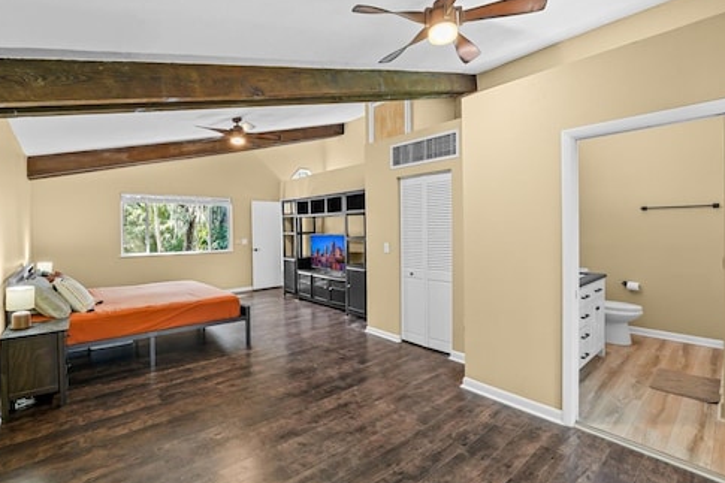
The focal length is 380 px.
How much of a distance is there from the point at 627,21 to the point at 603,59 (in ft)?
2.35

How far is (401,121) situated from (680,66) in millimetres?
2896

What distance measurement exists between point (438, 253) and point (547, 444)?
2.15 m

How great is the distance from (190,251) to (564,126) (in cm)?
704

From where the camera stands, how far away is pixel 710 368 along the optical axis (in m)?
3.98

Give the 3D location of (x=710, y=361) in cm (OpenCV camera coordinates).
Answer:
(348, 119, 419)

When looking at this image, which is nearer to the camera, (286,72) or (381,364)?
(286,72)

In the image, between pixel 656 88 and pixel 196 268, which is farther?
pixel 196 268

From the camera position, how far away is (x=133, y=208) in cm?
700

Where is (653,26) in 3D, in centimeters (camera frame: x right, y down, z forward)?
(214, -160, 293)

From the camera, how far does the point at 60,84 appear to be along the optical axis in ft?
7.28

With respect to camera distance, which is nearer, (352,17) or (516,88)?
(352,17)

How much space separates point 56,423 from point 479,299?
3.51 metres

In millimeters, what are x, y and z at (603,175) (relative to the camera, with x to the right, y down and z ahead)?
(3125, -879, 5237)

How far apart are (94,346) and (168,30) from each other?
3.14 meters

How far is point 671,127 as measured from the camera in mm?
4734

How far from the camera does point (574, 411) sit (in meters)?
2.95

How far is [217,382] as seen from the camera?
3.58 meters

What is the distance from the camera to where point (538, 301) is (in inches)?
121

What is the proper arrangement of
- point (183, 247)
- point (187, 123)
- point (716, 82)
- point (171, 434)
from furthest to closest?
point (183, 247), point (187, 123), point (171, 434), point (716, 82)

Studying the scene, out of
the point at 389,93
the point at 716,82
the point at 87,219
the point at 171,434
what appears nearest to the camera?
the point at 716,82

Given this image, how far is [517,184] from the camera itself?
124 inches

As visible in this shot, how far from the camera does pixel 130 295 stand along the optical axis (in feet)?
15.8
